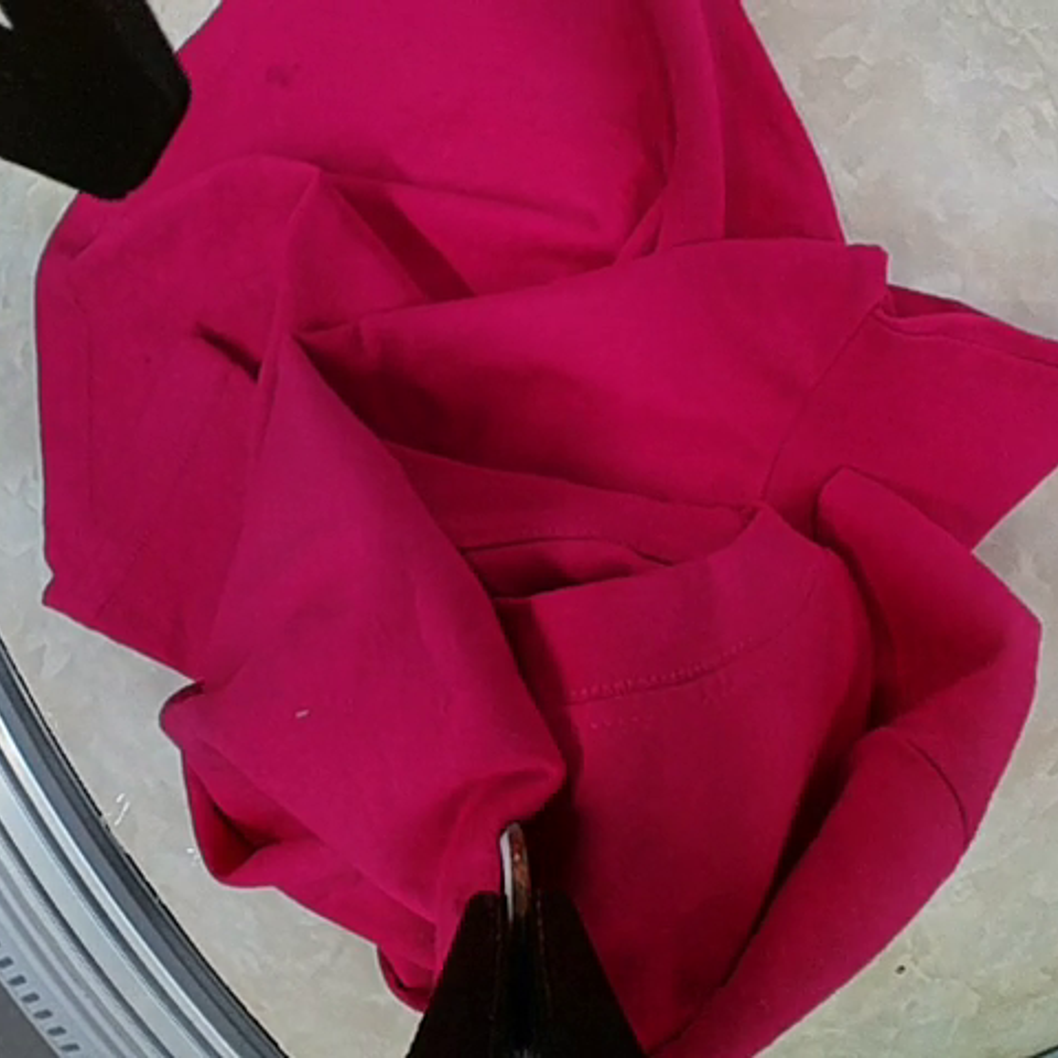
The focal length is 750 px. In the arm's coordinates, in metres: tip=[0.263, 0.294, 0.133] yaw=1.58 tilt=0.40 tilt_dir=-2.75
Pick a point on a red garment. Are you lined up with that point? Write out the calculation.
Red garment: at (499, 430)
Spot straight below the gripper: (572, 690)
Error right in the image ≈ -0.014 m
Error up in the image ≈ 0.071 m
Image right, in the arm's axes = (cos(yaw), sin(yaw)) = (cos(1.58), sin(1.58)) = (-0.009, 1.000)
Image up, in the arm's axes = (-sin(yaw), cos(yaw)) = (-1.000, -0.009)
Move = error right × image right + error up × image up = -0.014 × (-0.009, 1.000) + 0.071 × (-1.000, -0.009) = (-0.071, -0.015) m
New position = tip + move = (0.263, 0.294) + (-0.071, -0.015) = (0.192, 0.279) m
Length of the move = √((-0.071)² + (-0.015)²) = 0.073 m
Lined up (within 0.02 m)? 0.073 ≥ 0.02, so no
